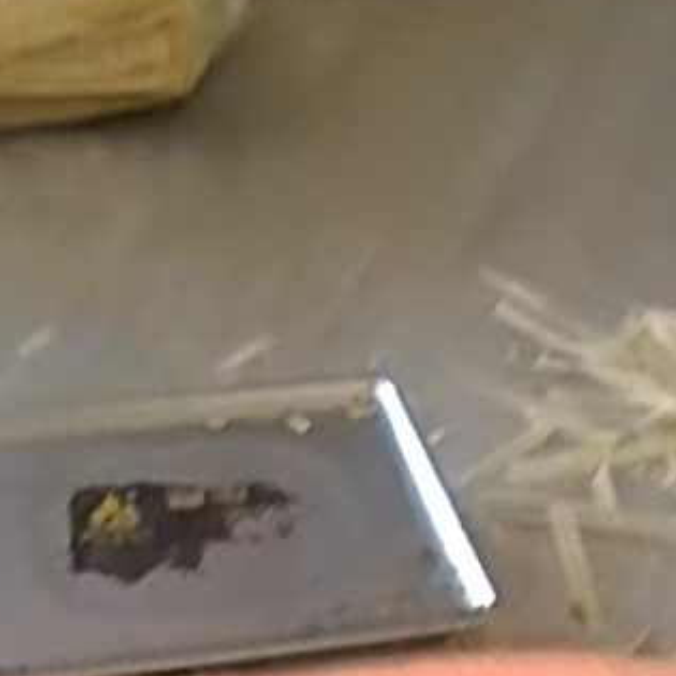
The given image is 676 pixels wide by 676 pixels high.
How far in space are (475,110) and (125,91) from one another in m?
0.393

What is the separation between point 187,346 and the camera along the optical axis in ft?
4.061

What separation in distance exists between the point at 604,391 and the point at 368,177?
368 mm

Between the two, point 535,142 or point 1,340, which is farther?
point 535,142

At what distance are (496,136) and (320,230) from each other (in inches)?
9.77

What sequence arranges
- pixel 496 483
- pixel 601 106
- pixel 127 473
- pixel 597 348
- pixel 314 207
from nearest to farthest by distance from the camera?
1. pixel 127 473
2. pixel 496 483
3. pixel 597 348
4. pixel 314 207
5. pixel 601 106

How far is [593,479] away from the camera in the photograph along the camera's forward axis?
1.129 meters

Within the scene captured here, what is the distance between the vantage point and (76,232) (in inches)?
52.62

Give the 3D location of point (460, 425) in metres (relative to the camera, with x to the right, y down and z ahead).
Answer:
(0.100, 0.073, 1.154)

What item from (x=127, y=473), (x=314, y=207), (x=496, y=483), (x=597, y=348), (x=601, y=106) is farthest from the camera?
(x=601, y=106)

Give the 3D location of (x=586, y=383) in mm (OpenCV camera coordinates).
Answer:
(214, 40, 1224)

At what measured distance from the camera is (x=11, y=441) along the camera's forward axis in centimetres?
93.7

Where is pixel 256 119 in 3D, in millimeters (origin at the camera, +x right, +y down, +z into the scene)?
(-86, -229, 1482)

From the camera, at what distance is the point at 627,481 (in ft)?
3.708

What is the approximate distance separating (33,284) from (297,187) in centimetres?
31.6

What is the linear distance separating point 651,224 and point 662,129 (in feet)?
0.588

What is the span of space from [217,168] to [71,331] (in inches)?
11.45

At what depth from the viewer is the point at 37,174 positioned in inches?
53.86

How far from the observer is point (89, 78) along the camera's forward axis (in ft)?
4.554

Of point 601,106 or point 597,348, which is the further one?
point 601,106

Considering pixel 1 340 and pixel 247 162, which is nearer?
pixel 1 340

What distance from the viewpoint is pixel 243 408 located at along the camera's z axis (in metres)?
0.983

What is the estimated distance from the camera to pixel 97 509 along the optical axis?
89.1cm
